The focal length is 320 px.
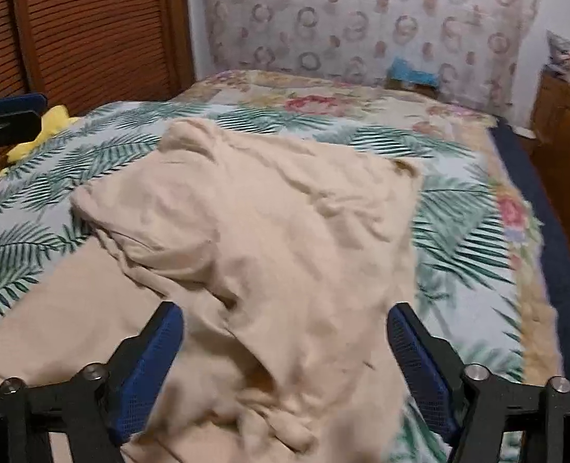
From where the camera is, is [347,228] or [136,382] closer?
[136,382]

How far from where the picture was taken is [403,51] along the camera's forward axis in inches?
65.66

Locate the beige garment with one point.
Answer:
[266, 243]

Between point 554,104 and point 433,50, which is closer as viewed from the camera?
point 554,104

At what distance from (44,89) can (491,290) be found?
1146 millimetres

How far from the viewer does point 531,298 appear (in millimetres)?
495

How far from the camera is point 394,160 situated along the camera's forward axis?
308 mm

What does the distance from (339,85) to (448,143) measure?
3.762 ft

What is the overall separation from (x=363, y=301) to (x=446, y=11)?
78.25 inches

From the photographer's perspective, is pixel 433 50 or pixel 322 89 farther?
pixel 433 50

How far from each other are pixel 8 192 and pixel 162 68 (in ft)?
3.569

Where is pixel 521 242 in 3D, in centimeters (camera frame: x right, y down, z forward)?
(54.6, 3.0, 61.1)

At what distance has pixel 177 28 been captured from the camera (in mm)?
1226

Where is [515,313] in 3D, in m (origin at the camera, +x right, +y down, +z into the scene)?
(0.167, 0.061, 0.188)

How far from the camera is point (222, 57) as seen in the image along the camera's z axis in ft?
6.767

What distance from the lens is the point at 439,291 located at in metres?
0.208

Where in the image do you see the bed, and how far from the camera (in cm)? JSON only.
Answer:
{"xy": [460, 201], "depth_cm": 28.2}

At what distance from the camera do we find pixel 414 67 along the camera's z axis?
66.79 inches

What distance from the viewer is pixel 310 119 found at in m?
0.408
